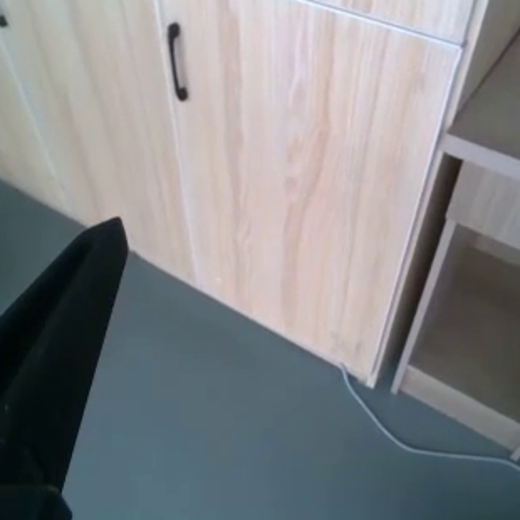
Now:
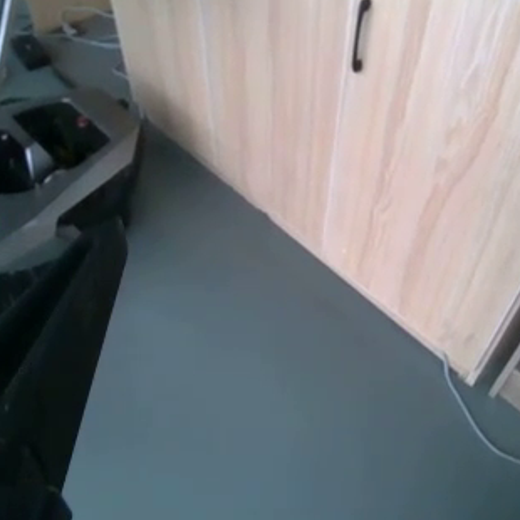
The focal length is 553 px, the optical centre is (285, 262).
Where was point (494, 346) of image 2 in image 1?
[382, 348]
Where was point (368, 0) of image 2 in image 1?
[175, 26]
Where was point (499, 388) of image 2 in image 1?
[398, 384]
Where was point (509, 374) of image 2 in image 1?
[404, 370]
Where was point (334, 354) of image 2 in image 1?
[231, 388]
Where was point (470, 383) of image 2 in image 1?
[371, 386]
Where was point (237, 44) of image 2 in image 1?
[55, 83]
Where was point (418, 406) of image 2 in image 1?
[324, 422]
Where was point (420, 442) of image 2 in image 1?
[331, 458]
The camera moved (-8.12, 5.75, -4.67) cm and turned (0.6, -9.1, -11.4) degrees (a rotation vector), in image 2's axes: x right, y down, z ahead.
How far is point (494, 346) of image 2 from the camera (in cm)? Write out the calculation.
Match in image 1: (382, 348)
Lens distortion: small
With the camera's turn undone = (382, 348) rotated by (-0.6, 9.1, 11.4) degrees = (455, 385)
Parallax in x = 455 - 494 = -39 px
Pixels from centre = 455 - 285 = 170 px
Depth = (focal length * move right - pixels from centre * move ahead) / parallax = (553 * (-8.12) - 170 * (-4.67)) / (-39) = (-4490.36 - (-793.9)) / (-39) = -3696.46 / (-39) = 94.8 cm
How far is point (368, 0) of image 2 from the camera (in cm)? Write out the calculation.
Match in image 1: (175, 26)
Lens distortion: small
With the camera's turn undone = (175, 26) rotated by (-0.6, 9.1, 11.4) degrees = (311, 27)
Parallax in x = 311 - 368 = -57 px
Pixels from centre = 311 - 285 = 26 px
Depth = (focal length * move right - pixels from centre * move ahead) / parallax = (553 * (-8.12) - 26 * (-4.67)) / (-57) = (-4490.36 - (-121.42)) / (-57) = -4368.94 / (-57) = 76.6 cm
